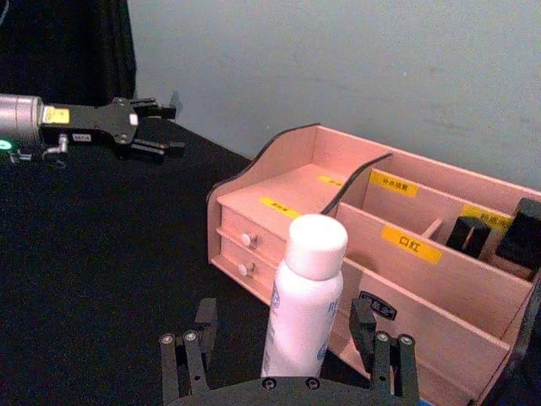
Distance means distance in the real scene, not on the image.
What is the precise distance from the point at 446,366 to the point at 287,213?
18.1 centimetres

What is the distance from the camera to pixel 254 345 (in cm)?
29.3

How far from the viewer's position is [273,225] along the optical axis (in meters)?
0.31

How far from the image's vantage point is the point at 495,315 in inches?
9.86

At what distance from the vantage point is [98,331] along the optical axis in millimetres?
291

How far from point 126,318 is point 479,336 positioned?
0.927ft

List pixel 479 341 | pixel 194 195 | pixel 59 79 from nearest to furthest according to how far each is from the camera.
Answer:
pixel 479 341 < pixel 194 195 < pixel 59 79

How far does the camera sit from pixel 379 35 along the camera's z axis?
434mm

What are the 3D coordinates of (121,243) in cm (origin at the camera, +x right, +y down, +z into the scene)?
(-18.0, 4.9, 40.5)

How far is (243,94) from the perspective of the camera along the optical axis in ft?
2.15

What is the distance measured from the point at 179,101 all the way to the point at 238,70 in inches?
9.71

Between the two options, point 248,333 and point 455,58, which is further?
point 455,58

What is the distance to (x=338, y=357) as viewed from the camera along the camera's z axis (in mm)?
289

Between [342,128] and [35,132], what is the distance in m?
0.40

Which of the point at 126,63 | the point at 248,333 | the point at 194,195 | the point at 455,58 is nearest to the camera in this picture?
the point at 248,333

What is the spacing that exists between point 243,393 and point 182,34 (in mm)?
800

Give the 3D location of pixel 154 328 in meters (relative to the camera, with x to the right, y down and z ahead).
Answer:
(-0.103, 0.113, 0.299)

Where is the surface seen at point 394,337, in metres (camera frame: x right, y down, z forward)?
(0.095, 0.101, 0.251)

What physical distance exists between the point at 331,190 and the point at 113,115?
27.1 cm

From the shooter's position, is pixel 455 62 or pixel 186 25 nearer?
pixel 455 62

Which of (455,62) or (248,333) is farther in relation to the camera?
(455,62)

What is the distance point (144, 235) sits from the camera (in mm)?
421

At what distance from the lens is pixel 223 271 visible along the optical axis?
1.213 ft
